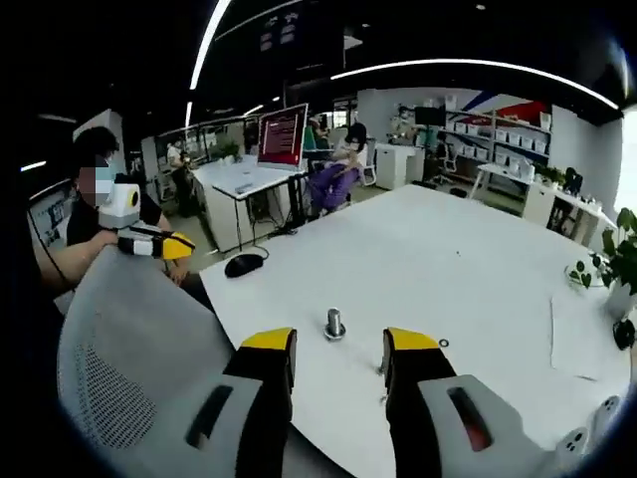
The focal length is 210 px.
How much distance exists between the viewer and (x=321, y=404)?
23.5cm

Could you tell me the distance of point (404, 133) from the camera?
14.541ft

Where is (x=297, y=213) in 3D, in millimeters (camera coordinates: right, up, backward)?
(-171, 120, -1009)

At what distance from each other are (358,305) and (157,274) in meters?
0.41

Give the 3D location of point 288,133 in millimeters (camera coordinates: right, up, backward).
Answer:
(-169, 400, -722)

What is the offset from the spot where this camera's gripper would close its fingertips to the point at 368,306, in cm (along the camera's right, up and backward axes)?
(6.4, -8.4, -28.3)

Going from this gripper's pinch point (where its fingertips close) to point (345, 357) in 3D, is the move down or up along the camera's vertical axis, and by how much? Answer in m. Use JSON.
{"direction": "down", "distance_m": 0.142}

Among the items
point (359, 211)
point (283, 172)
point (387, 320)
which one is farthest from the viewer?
point (359, 211)

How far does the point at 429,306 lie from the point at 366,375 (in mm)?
204

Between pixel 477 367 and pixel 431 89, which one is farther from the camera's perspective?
pixel 431 89

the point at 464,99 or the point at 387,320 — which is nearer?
the point at 387,320

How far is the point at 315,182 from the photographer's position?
2416mm

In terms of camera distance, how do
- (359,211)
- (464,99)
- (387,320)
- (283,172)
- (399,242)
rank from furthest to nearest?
(464,99), (359,211), (283,172), (399,242), (387,320)

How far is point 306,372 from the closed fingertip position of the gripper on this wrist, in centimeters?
23.1

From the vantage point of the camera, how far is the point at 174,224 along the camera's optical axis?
9.927 feet

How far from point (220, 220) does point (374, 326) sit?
2153 millimetres

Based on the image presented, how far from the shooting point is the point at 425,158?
12.457 feet

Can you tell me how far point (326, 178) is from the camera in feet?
7.92

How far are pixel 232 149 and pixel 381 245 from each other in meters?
3.39

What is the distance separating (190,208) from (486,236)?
438.3cm

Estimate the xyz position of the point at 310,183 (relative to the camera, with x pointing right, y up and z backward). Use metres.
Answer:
(-0.264, 0.653, -2.446)

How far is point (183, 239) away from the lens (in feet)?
0.92

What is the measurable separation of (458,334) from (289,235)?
0.58 m

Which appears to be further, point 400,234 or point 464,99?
point 464,99

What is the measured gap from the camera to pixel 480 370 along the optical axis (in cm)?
23.7

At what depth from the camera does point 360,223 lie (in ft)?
2.46

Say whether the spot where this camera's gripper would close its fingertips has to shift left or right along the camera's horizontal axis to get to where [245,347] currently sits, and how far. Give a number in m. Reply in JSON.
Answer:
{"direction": "left", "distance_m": 0.051}
